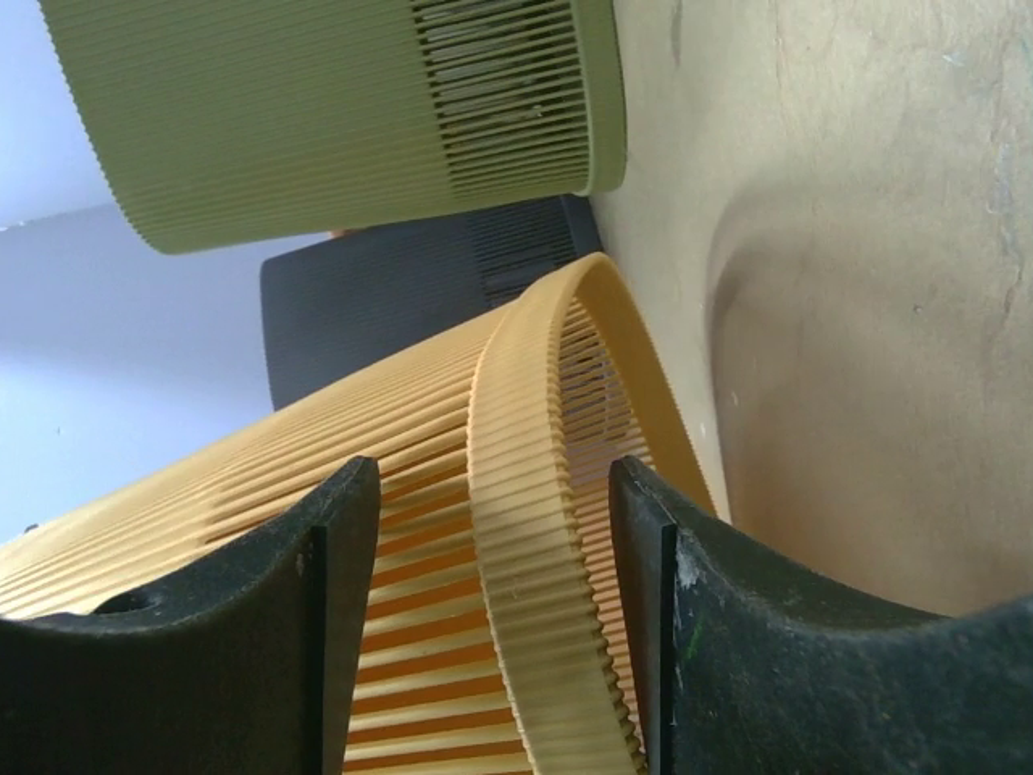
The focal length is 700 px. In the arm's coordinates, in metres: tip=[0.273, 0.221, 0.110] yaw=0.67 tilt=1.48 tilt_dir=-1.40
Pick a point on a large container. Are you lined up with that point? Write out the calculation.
Large container: at (496, 415)
Going straight down, the gripper lands at: (495, 471)
Gap right in the image: about -0.013 m
Gap up in the image: about 0.001 m
Image right, in the arm's axes = (cos(yaw), sin(yaw)) = (cos(0.67), sin(0.67)) = (0.784, 0.621)
Image up, in the arm's axes = (-sin(yaw), cos(yaw)) = (-0.621, 0.784)
Move = gap right * image right + gap up * image up = -0.013 * (0.784, 0.621) + 0.001 * (-0.621, 0.784) = (-0.011, -0.007) m
Target = tip + move = (0.273, 0.221) + (-0.011, -0.007) = (0.262, 0.214) m
Distance to move = sqrt((-0.011)^2 + (-0.007)^2) = 0.013 m
Lined up (within 0.02 m)? 0.013 < 0.02, so yes
